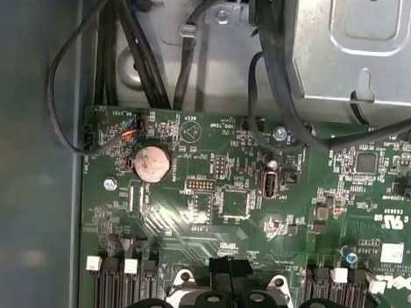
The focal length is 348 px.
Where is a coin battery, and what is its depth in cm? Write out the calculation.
Position in the image: (152, 163)
Opposite edges: (138, 176), (164, 151)
Apparent size = sqrt((164 - 138)**2 + (176 - 151)**2) = 36 px
Actual size ~ 2.0 cm
Depth = focal length * actual size / apparent size = 348 * 2.0 / 36 = 19.3 cm
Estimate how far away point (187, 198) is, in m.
0.20
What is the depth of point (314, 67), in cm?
11.4
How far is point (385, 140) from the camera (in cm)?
20.1
